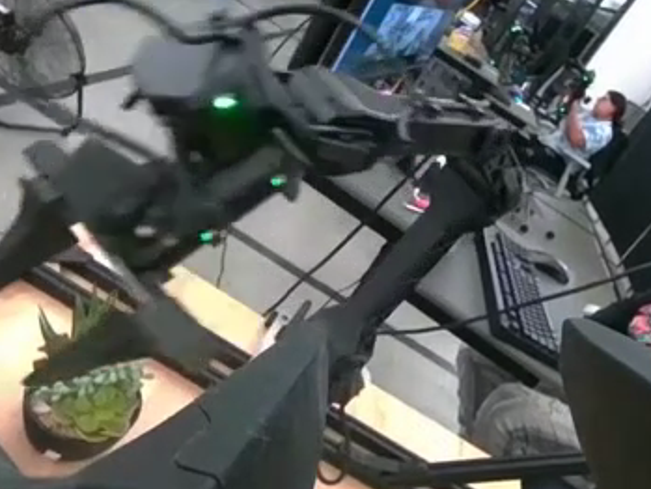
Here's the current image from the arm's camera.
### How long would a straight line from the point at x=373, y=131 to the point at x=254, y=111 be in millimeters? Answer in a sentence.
They're about 108 mm apart.

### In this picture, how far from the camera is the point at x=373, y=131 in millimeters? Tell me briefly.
436 mm, roughly.

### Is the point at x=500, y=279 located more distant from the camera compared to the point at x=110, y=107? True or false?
False

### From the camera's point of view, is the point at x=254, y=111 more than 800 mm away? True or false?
False

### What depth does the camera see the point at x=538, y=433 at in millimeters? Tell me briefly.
Roughly 1343 mm.

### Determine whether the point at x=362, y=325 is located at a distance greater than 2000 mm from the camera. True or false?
False

